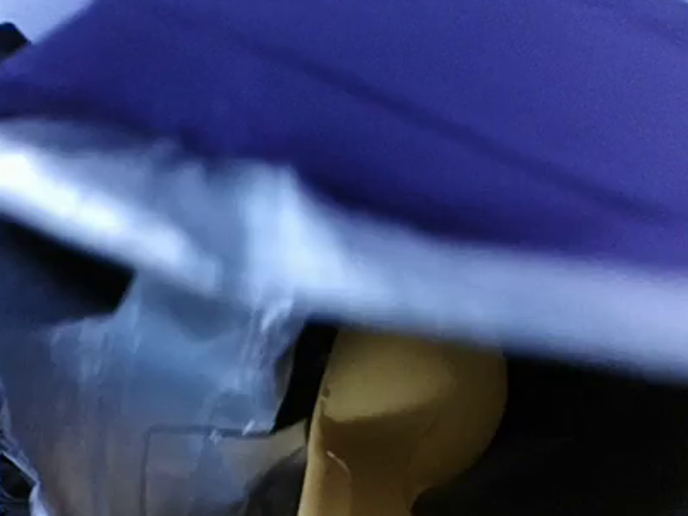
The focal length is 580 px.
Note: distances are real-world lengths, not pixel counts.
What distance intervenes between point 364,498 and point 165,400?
4.1 centimetres

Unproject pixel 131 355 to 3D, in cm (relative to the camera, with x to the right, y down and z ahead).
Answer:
(-3.4, 1.5, 8.8)

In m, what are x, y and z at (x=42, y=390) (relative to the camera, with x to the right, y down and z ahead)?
(-0.047, 0.020, 0.081)

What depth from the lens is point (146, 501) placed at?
101 millimetres

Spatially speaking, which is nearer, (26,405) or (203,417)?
(26,405)

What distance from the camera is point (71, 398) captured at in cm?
8.5

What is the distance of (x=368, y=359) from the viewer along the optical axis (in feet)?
0.426

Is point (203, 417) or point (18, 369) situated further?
point (203, 417)

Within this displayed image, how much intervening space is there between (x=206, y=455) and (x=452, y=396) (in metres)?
0.058

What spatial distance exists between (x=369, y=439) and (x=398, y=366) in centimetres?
2.0

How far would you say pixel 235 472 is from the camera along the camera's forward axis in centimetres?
11.0

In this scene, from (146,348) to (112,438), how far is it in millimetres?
21

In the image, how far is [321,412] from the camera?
12.1 centimetres

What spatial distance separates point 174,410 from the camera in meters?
0.097

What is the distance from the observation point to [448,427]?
0.425 feet

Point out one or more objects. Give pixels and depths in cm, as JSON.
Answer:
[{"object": "yellow scoop", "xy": [373, 475], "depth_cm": 10.9}]

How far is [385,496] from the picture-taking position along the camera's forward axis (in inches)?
4.15
